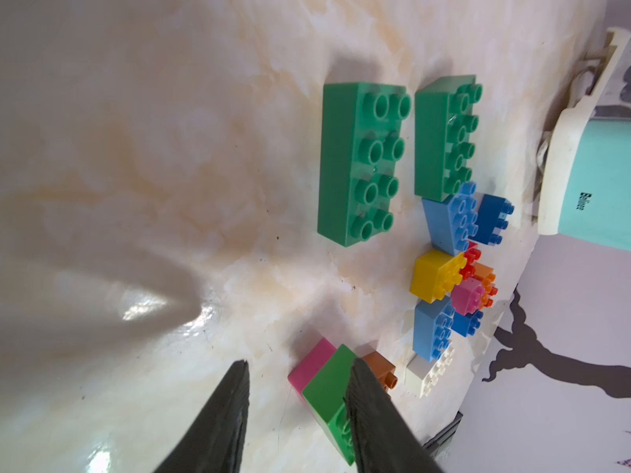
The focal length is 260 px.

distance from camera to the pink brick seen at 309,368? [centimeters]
15.5 cm
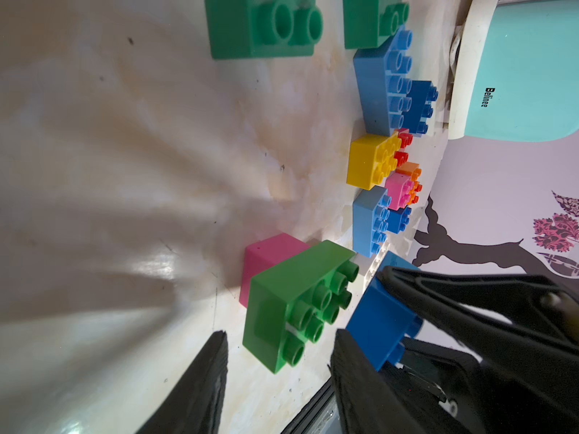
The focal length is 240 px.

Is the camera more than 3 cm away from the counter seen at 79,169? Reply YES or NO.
YES
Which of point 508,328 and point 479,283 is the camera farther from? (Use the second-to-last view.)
point 508,328
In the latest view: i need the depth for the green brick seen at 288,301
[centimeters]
8.6 cm
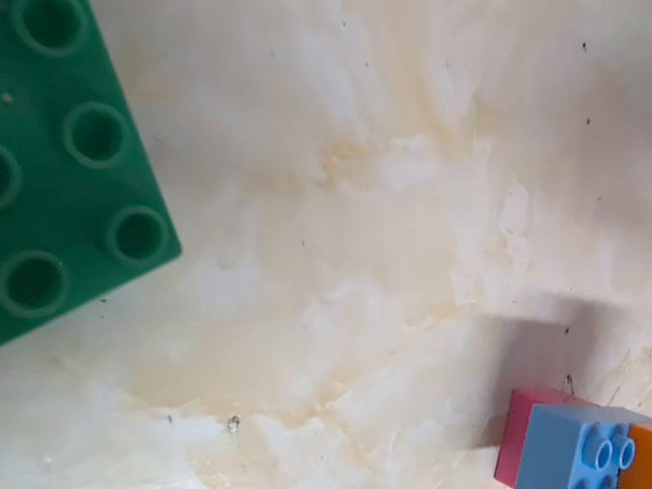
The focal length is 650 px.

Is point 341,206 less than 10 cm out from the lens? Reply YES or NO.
NO
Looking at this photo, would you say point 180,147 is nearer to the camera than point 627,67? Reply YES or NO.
YES
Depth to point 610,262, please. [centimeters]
24.7 cm
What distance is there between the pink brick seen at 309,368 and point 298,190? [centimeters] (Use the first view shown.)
9.9 cm
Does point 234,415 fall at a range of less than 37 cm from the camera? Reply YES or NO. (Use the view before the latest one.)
YES
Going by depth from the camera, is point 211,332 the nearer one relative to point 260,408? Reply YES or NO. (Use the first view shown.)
YES
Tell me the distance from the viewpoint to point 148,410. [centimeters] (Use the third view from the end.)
9.8 cm
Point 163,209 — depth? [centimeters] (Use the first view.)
7.8 cm
